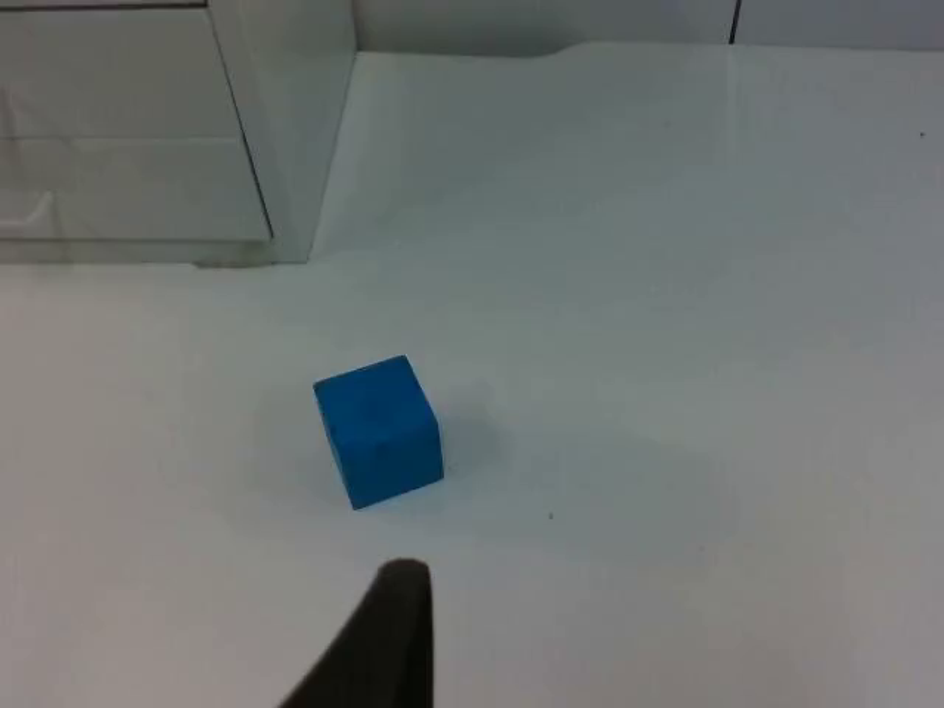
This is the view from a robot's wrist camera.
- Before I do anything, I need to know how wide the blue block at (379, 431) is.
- 5.1 centimetres.
